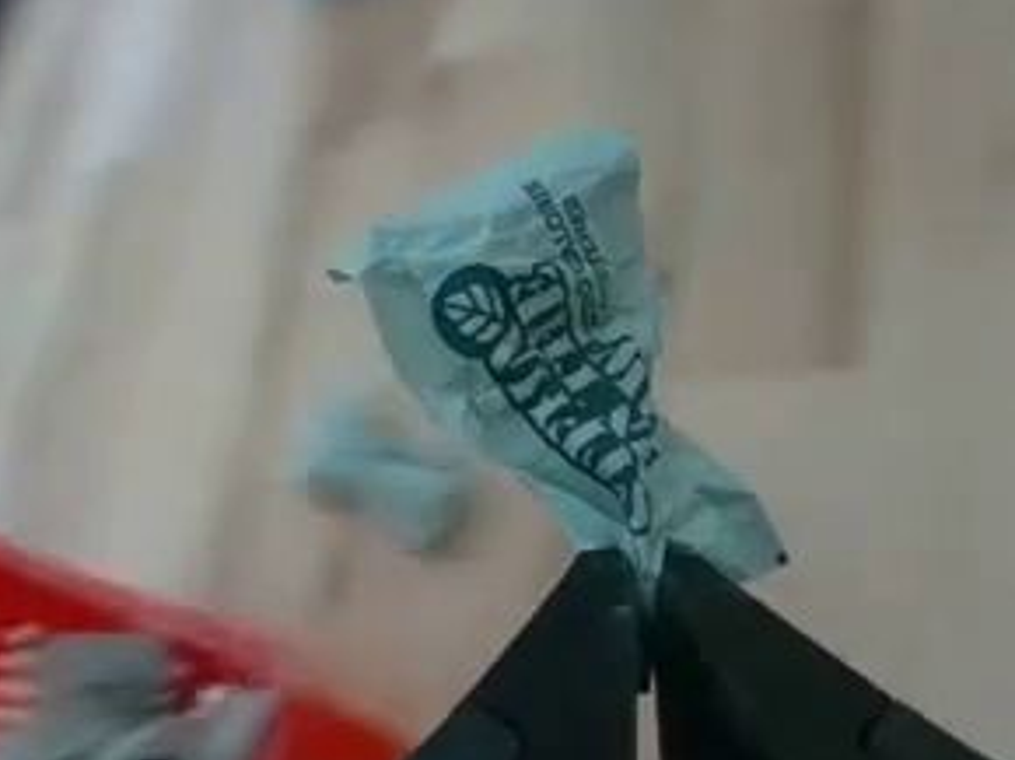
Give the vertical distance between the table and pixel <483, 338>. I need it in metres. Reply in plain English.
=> Its height is 0.127 meters.
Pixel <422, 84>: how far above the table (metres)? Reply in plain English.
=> It's 0.000 meters up.
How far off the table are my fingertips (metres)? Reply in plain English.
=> I'd estimate 0.105 meters.
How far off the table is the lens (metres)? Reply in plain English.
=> The camera is at 0.203 meters.
